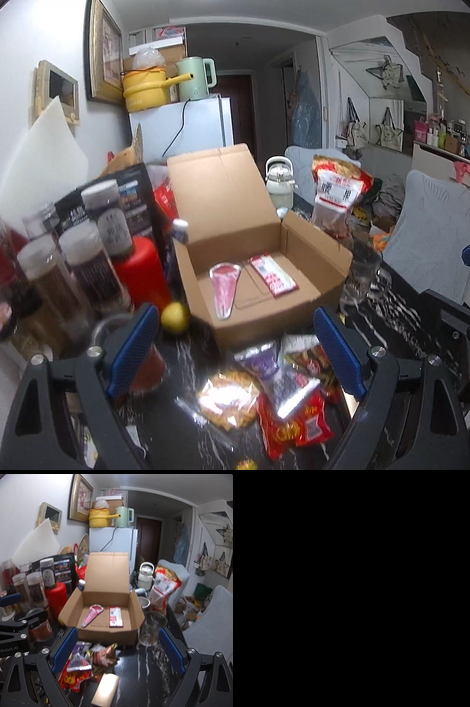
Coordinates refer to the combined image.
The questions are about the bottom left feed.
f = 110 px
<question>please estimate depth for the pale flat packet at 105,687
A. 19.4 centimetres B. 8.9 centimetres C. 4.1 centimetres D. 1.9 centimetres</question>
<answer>A</answer>
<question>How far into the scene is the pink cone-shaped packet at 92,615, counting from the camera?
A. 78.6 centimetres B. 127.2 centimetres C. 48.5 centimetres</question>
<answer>C</answer>
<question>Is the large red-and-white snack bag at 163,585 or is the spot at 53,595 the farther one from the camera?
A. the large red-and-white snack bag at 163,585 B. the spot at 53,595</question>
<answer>A</answer>
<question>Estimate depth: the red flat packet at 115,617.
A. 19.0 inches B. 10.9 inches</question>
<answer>A</answer>
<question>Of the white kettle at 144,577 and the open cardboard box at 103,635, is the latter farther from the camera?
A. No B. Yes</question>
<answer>A</answer>
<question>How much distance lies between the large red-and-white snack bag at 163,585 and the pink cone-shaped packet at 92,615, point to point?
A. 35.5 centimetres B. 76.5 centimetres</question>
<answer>A</answer>
